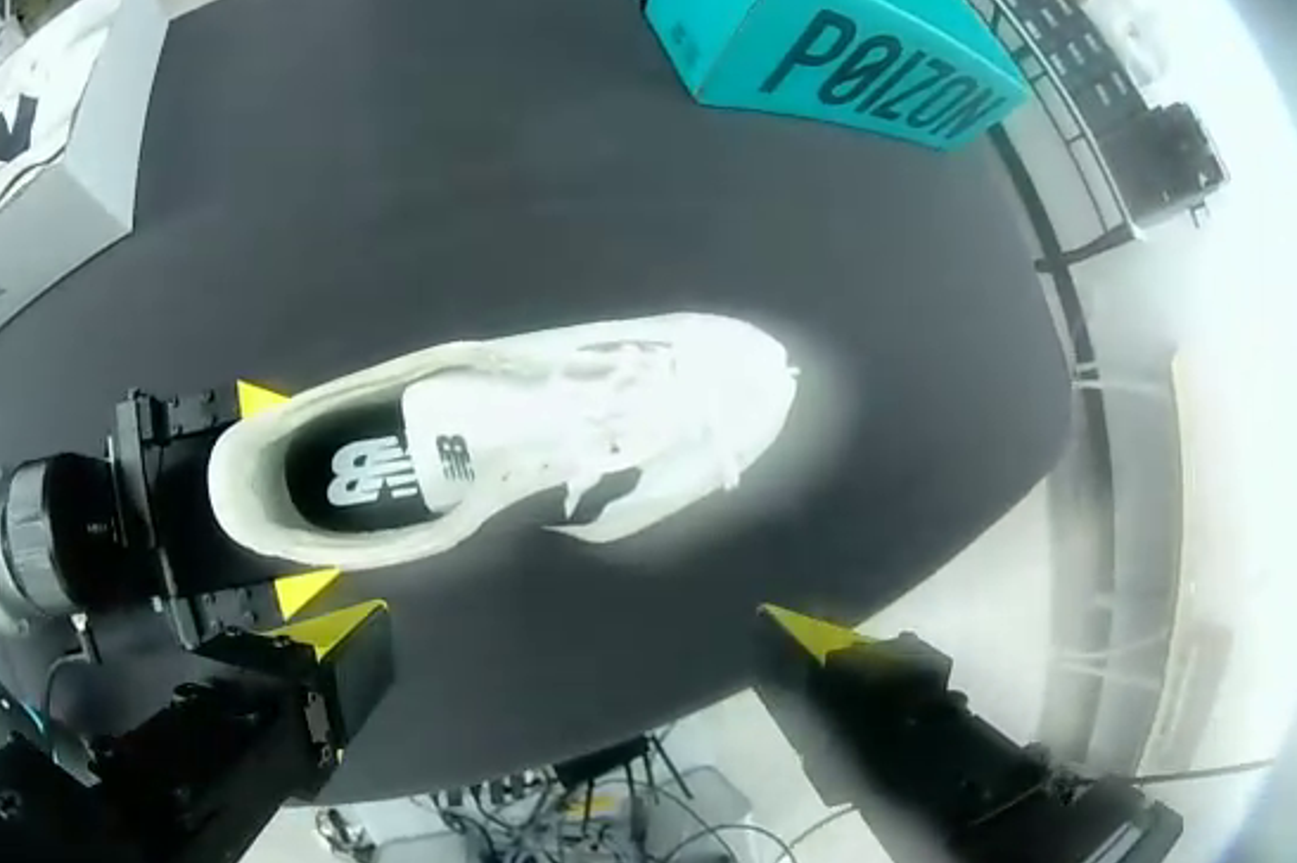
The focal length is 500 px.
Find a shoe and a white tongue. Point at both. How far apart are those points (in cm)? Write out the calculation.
Shoe: at (624, 416), depth: about 20.5 cm
White tongue: at (477, 425), depth: about 19.0 cm
Gap across the image: about 5.8 cm
Depth gap = 20.5 - 19.0 = 1.5 cm
Straight-line distance = sqrt(gap across the image^2 + depth gap^2) = sqrt(5.8^2 + 1.5^2) = 6.0 cm
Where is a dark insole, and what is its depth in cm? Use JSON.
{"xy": [349, 472], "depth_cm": 22.0}
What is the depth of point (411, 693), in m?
0.247
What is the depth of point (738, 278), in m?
0.318
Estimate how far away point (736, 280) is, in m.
0.317
